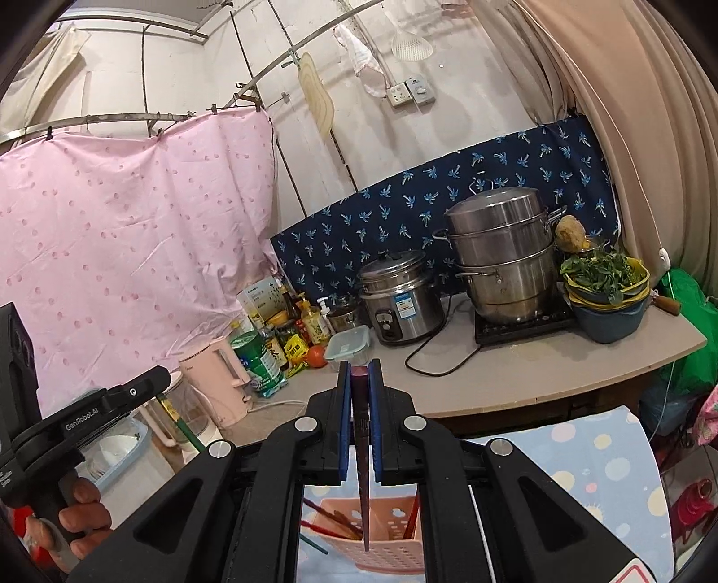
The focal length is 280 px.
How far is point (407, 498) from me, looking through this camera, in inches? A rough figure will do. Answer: 10 inches
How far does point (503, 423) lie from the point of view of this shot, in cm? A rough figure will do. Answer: 51 centimeters
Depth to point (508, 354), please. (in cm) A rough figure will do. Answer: 61 centimeters
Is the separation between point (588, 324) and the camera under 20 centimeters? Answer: No
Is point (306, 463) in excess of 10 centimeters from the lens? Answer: No
